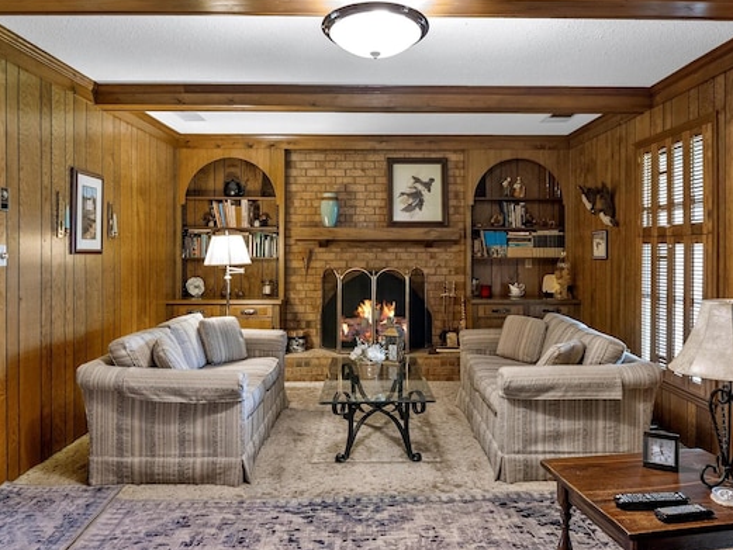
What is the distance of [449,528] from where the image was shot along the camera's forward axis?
9.11 feet

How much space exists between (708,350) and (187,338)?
332 centimetres

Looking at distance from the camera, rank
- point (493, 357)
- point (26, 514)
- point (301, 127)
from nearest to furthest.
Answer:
1. point (26, 514)
2. point (493, 357)
3. point (301, 127)

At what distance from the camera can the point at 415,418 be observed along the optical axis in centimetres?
456

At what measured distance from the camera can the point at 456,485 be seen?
3279 millimetres

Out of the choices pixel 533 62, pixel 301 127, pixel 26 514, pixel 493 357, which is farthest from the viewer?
pixel 301 127

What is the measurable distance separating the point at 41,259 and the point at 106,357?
0.78 metres

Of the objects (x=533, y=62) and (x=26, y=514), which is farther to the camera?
(x=533, y=62)

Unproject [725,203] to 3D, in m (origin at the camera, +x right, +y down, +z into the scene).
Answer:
(2.25, -0.45, 3.52)

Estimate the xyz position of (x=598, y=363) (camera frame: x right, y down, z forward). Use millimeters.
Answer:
(1409, 536, 3450)

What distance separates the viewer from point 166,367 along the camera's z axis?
341 cm

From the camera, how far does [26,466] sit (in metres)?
3.51

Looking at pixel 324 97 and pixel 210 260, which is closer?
pixel 324 97

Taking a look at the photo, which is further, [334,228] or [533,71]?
[334,228]

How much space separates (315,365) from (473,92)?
3.14 meters

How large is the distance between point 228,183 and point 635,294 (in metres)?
4.20

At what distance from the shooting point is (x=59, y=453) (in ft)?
12.6

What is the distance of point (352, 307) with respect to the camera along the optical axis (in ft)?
20.4

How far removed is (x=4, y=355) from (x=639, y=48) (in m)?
4.13

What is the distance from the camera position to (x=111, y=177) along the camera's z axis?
15.0ft

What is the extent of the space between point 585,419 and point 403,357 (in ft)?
5.13

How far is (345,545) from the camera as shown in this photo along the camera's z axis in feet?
8.63

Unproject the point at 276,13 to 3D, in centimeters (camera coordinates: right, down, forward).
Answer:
(-41, -118, 251)
